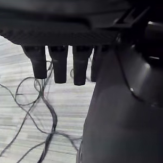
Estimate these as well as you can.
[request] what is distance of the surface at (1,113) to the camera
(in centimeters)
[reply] The camera is 92 cm from the surface at (1,113).
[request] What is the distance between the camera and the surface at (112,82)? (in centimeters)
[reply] That's 6 cm.
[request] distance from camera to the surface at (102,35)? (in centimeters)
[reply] Approximately 7 cm.
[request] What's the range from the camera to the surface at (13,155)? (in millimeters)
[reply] It's 743 mm away.
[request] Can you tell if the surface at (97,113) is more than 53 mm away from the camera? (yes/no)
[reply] yes
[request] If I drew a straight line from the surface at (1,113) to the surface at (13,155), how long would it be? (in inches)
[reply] Close to 11 in.
